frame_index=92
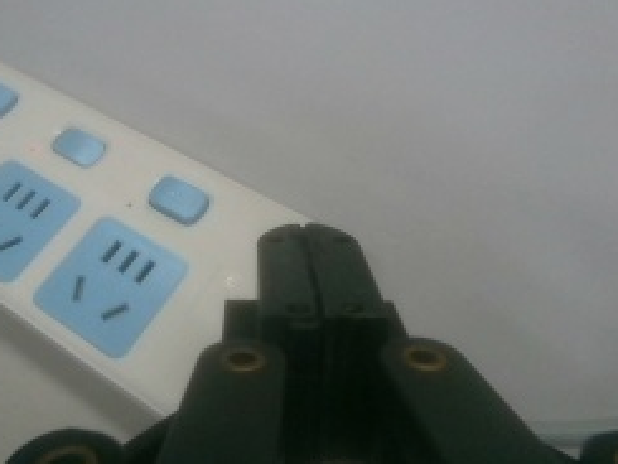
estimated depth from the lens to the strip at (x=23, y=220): 16 centimetres.
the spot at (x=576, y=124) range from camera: 23 centimetres.
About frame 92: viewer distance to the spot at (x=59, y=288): 15 centimetres.
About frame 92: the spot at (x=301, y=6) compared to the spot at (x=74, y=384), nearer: The spot at (x=74, y=384).
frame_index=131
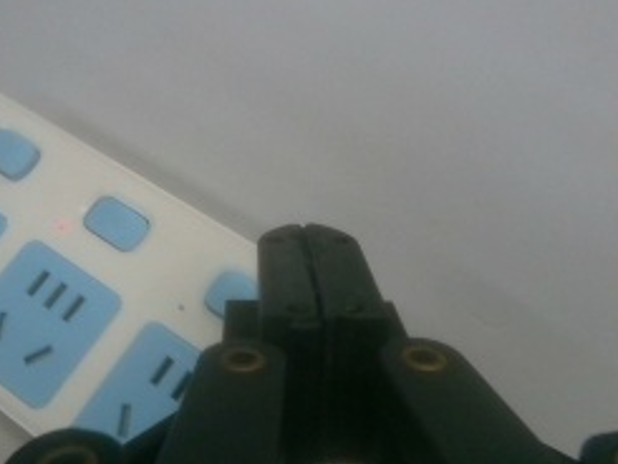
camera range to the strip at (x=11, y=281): 14 centimetres.
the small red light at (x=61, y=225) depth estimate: 15 centimetres.
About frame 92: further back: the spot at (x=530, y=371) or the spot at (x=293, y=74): The spot at (x=293, y=74).
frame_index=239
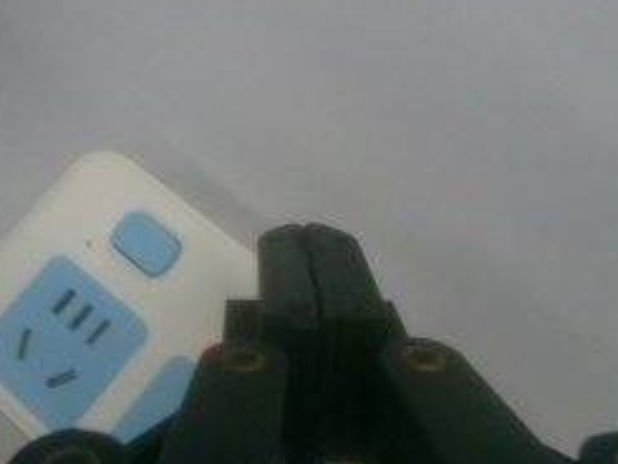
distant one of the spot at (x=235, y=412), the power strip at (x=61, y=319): The power strip at (x=61, y=319).
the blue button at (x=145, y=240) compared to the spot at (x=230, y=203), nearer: The blue button at (x=145, y=240).
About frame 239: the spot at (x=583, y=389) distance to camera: 17 centimetres.
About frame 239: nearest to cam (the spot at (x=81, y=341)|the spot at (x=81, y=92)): The spot at (x=81, y=341).
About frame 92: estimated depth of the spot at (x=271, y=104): 23 centimetres.
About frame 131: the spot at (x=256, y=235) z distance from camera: 18 centimetres.
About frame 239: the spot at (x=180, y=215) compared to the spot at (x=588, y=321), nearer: The spot at (x=180, y=215).
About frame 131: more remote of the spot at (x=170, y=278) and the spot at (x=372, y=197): The spot at (x=372, y=197).
